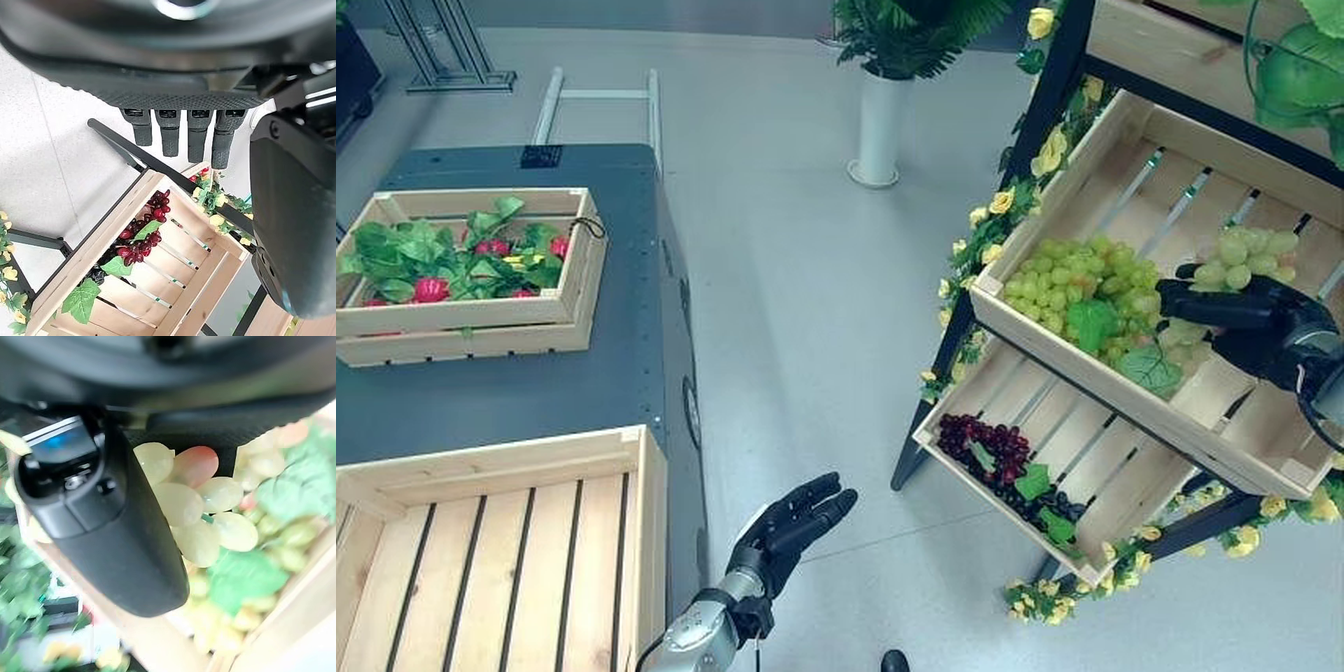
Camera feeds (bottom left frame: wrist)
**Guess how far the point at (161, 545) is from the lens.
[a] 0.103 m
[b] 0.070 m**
[b] 0.070 m

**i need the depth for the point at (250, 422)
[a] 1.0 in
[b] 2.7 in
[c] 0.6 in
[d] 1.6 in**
[b] 2.7 in

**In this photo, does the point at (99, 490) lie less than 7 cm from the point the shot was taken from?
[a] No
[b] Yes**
[b] Yes

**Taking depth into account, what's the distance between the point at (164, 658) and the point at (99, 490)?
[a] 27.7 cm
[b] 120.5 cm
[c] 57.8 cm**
[a] 27.7 cm

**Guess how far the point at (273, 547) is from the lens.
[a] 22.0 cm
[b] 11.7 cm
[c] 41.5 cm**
[a] 22.0 cm

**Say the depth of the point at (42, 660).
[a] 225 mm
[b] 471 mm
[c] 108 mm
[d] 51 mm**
[a] 225 mm

